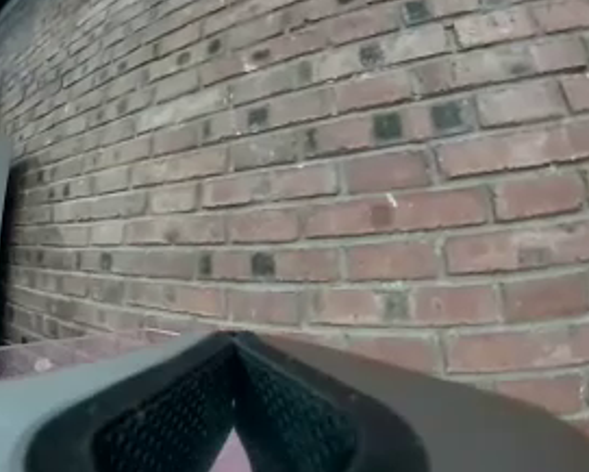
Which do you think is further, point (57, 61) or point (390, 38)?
point (57, 61)

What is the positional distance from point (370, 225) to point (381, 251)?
0.037 metres

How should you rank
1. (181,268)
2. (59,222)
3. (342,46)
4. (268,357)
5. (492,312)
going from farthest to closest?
(59,222)
(181,268)
(342,46)
(492,312)
(268,357)

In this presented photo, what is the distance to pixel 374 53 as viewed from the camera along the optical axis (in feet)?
1.450

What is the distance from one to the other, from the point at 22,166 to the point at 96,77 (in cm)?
42.1

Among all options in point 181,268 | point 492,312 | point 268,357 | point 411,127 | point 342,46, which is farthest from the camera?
point 181,268

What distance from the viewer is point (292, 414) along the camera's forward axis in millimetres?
88

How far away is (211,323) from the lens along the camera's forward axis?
0.516 metres

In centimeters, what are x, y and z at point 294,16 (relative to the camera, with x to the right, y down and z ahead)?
(1.2, -37.6, 49.1)

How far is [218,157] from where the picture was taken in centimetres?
53.0

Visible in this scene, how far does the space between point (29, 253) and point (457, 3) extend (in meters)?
1.124

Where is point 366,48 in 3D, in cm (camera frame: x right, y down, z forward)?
(11.8, -27.6, 44.7)

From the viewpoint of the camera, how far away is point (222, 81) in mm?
537

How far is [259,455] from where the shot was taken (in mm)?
101

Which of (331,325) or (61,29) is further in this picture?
(61,29)

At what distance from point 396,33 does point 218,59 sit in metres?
0.322

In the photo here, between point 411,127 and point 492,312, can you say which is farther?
point 411,127

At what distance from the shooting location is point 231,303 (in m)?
0.507

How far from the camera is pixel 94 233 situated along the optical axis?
2.091ft

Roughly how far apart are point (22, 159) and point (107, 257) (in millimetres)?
588

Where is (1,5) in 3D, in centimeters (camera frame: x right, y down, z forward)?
(-180.0, -138.8, 120.5)

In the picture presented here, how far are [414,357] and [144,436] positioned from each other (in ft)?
1.322

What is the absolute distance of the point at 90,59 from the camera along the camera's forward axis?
28.01 inches
